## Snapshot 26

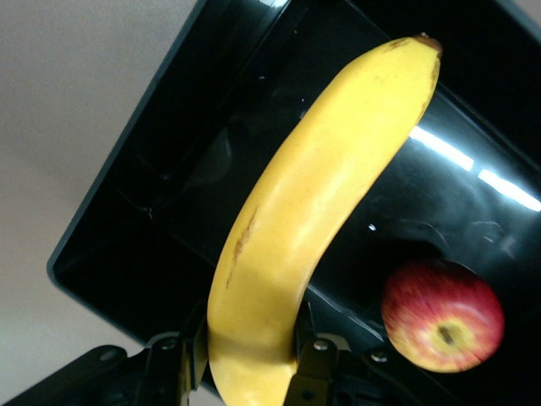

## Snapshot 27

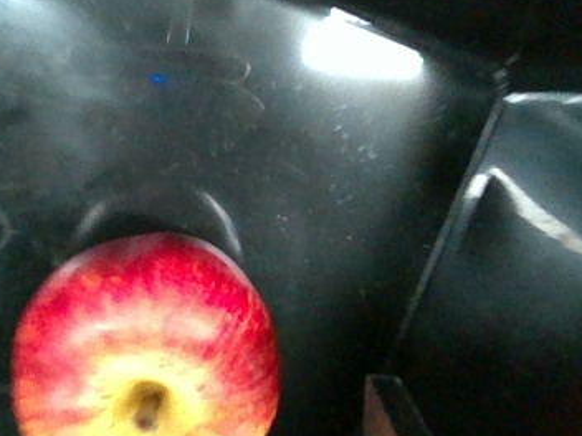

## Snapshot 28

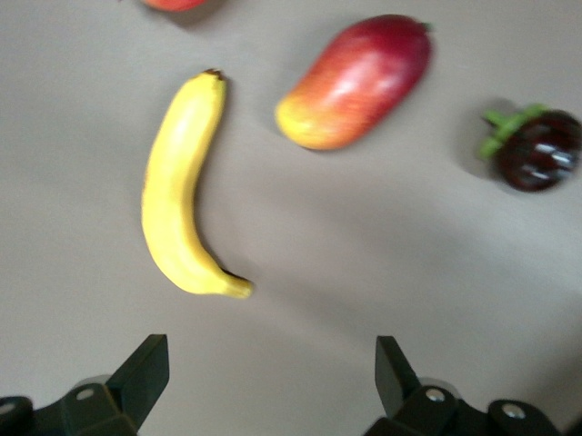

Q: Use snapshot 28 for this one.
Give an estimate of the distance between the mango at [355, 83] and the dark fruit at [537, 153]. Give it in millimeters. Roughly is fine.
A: 139
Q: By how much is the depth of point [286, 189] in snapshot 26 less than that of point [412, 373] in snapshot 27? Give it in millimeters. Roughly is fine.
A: 116
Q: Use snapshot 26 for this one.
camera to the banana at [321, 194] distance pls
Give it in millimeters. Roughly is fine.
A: 118
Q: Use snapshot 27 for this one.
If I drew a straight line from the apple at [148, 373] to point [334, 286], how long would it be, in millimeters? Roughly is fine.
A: 91
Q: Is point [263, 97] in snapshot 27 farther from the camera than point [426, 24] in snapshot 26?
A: yes
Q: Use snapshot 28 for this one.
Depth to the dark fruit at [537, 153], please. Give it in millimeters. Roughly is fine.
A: 246
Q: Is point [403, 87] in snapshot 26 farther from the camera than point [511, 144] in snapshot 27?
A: no
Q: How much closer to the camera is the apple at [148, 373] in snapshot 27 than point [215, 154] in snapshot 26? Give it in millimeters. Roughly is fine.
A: 104
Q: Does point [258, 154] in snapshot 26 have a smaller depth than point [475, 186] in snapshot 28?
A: yes
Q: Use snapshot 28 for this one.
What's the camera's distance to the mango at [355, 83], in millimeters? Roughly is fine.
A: 236
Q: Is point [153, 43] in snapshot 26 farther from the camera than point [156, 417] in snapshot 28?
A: no
